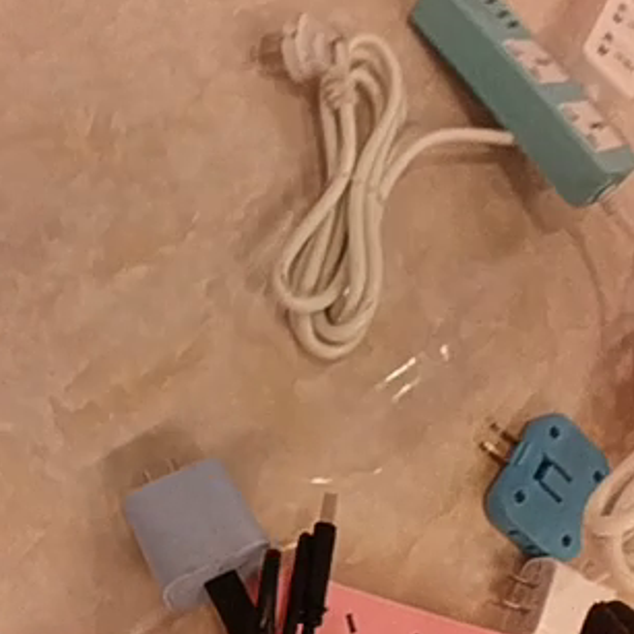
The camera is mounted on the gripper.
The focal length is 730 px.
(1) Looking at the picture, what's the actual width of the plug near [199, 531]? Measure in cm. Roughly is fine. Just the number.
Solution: 4
